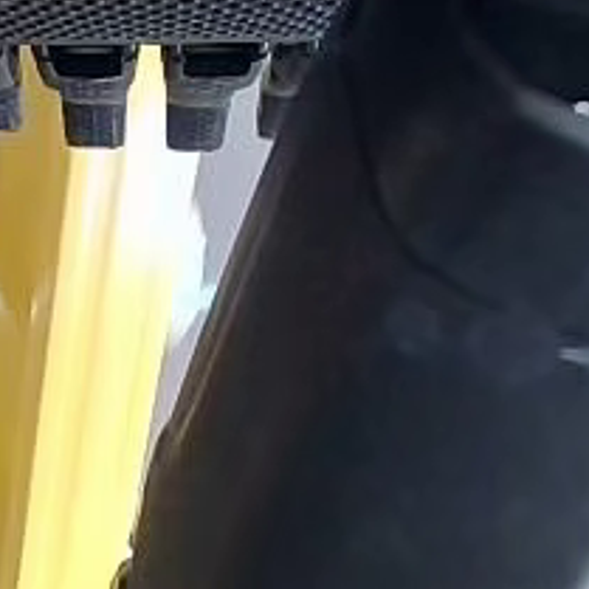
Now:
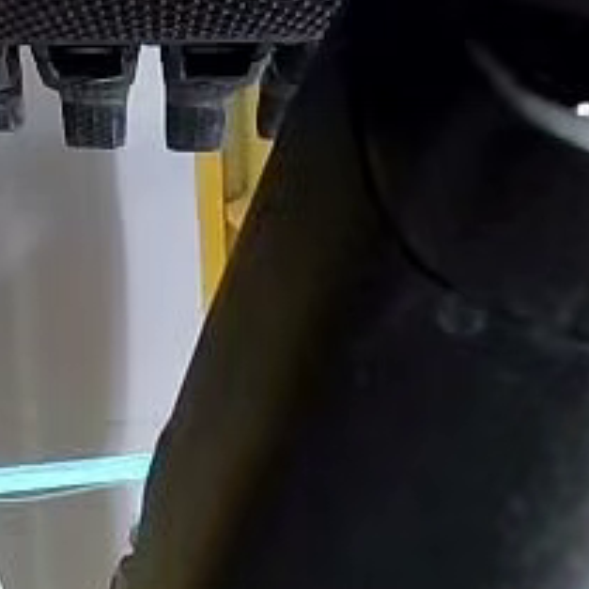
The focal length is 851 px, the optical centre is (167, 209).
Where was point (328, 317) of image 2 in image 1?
on the gripper
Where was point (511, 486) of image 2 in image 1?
on the gripper
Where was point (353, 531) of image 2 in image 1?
on the gripper
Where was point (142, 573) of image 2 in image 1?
on the gripper
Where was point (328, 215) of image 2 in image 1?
on the gripper
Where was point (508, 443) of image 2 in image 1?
on the gripper
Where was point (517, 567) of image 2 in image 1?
on the gripper
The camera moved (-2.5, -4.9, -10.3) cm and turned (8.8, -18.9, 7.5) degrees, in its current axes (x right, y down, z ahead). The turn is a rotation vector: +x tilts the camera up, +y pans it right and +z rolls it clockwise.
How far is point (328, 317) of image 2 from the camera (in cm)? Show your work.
Match in image 1: it moves with the camera, so can't triangulate
Depth by eye ≈ 6.4 cm
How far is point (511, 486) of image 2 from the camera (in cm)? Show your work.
Match in image 1: it moves with the camera, so can't triangulate
Depth by eye ≈ 6.7 cm
